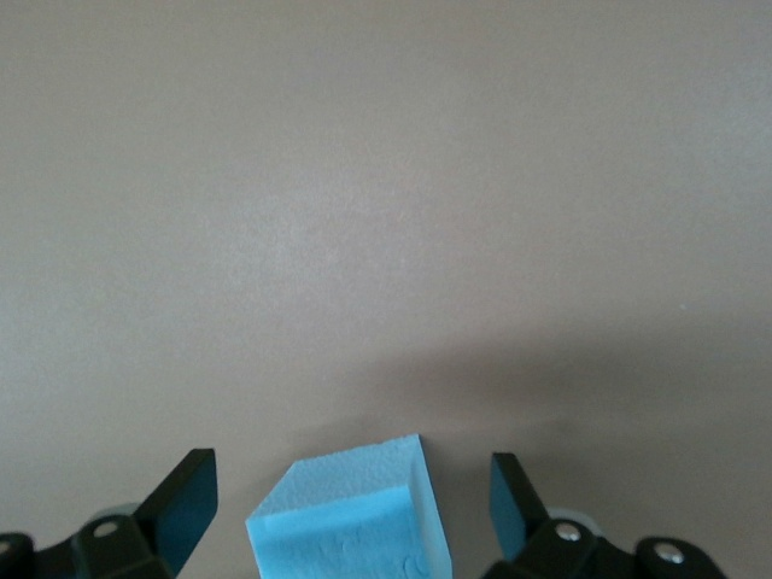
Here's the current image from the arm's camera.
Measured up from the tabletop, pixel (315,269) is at 0 in.
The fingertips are 2 in off the tabletop.
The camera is 8 in above the tabletop.
